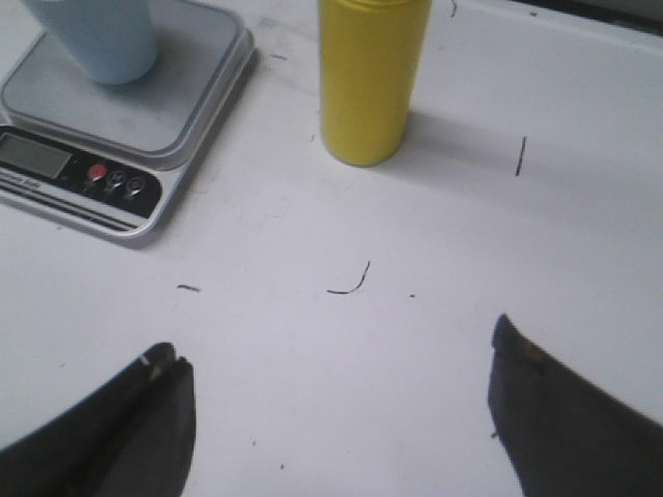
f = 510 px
I want to know the distance between the gripper fingertips and the cup located at <107, 35>.
A) 0.284 m B) 0.175 m C) 0.750 m D) 0.462 m
A
What is the up/down distance the TCP must travel in the tool frame to align with the bottle located at <371, 38>?
A) up by 0.074 m B) down by 0.074 m
A
Approach-axis distance from fingertips to the bottle located at <371, 38>, please.
A) 0.106 m B) 0.058 m C) 0.193 m D) 0.032 m
C
gripper to the bottle located at <371, 38>: go left or go right?
A) right B) left
A
